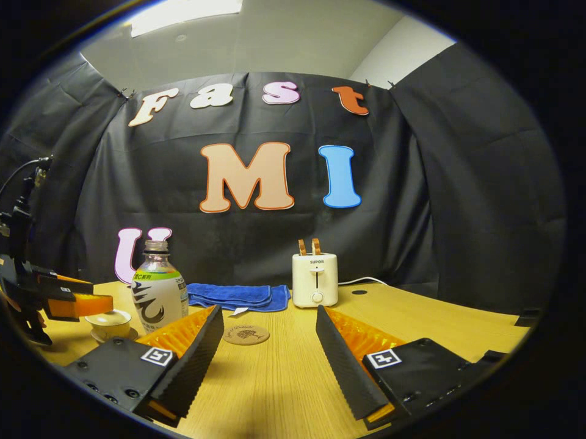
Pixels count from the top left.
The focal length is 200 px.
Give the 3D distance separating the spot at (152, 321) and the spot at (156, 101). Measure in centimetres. 127.6 cm
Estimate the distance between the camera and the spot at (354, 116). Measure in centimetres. 83.1 cm
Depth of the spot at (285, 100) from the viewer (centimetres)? 86.0 cm
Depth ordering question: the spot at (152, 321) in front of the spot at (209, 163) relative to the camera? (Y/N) Y
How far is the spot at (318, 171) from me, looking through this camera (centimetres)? 77.9 cm
